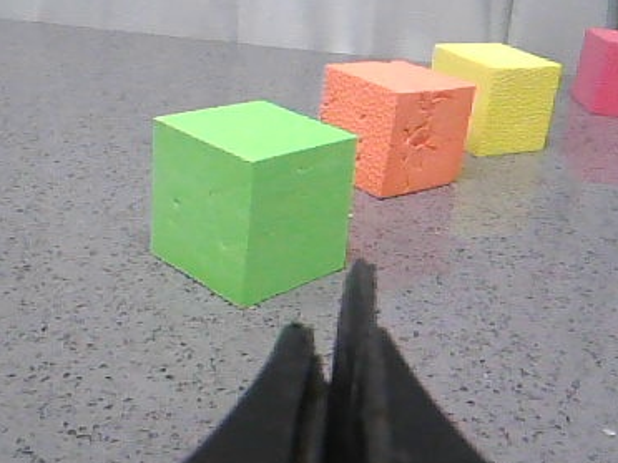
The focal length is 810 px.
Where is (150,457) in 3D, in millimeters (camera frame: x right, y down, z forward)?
(-45, 65, 240)

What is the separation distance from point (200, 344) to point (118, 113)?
27.9cm

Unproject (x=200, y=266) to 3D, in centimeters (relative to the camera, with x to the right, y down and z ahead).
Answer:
(-4.4, 1.4, 33.2)

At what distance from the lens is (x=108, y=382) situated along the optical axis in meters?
0.270

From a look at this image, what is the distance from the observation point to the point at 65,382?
0.268 m

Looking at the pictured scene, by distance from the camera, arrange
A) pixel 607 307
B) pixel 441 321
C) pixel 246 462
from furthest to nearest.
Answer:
pixel 607 307 > pixel 441 321 > pixel 246 462

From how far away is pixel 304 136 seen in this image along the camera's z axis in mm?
326

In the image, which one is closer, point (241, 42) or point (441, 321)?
point (441, 321)

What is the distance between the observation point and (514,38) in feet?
2.518

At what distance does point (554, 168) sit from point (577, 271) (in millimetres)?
155

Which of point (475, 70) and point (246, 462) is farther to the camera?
point (475, 70)

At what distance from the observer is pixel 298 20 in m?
0.764

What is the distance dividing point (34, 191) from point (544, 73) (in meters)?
0.320

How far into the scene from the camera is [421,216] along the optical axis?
1.386 feet

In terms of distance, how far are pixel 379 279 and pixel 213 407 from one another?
0.115 meters

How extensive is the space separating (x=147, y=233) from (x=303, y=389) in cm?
28.1

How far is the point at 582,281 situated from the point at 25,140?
311 millimetres

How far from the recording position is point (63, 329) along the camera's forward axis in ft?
0.972

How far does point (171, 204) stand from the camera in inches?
13.21

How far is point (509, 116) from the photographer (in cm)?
52.0

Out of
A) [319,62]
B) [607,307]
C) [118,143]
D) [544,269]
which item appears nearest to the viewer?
[607,307]

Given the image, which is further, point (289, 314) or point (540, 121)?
point (540, 121)

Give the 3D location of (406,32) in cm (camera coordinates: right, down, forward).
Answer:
(9.3, -19.1, 77.1)
